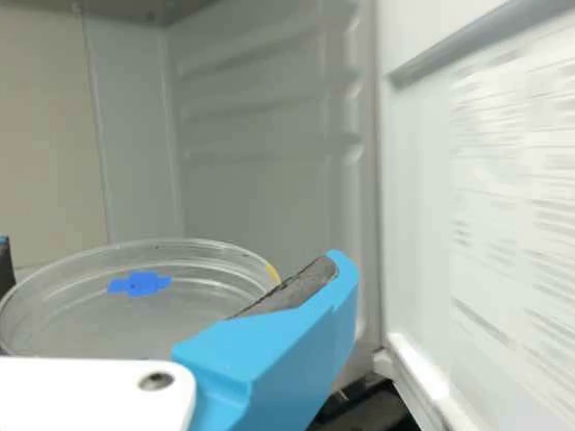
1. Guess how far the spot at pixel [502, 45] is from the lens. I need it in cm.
16.2 cm.
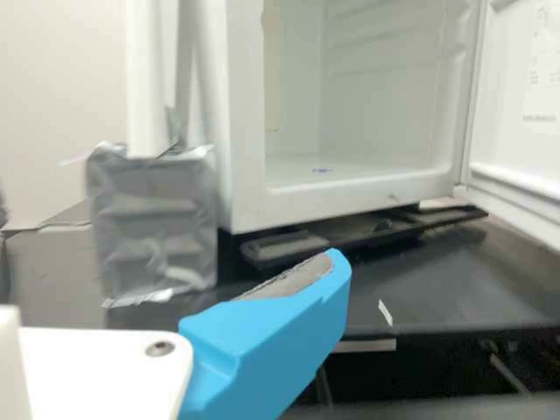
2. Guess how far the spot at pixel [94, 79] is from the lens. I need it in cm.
82.5 cm.
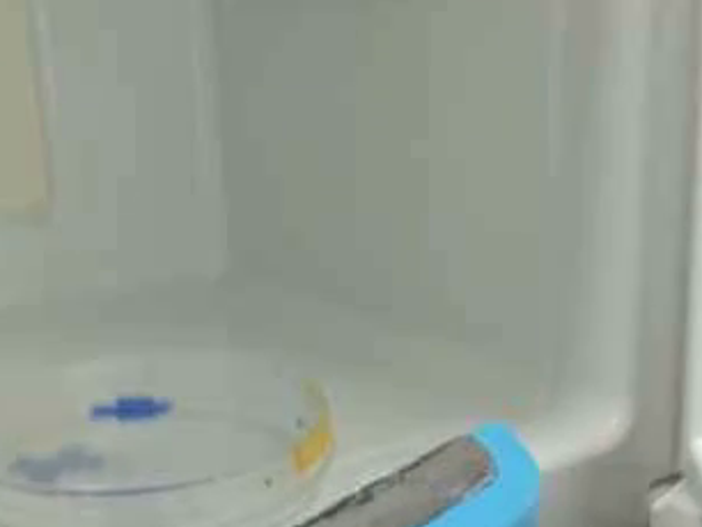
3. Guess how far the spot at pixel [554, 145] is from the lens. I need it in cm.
30.2 cm.
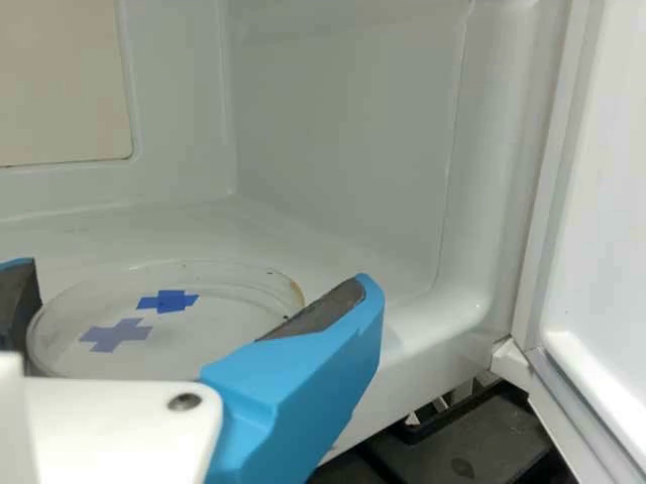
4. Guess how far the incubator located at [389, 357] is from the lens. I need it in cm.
18.1 cm.
